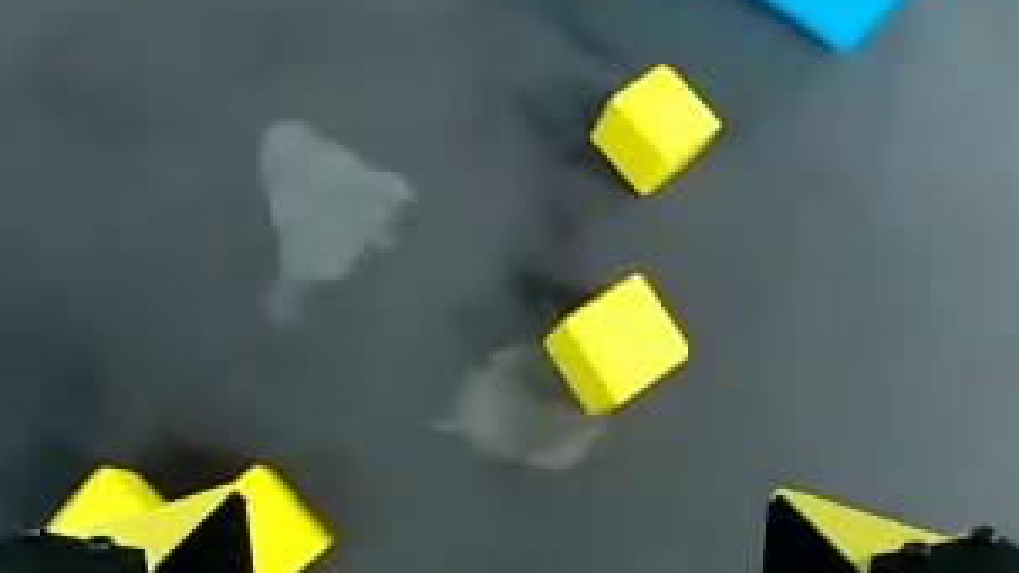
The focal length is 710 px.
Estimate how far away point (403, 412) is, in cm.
22.6
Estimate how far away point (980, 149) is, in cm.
32.6
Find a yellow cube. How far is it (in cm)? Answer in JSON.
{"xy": [619, 342], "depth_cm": 21.8}
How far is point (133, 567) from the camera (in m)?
0.07
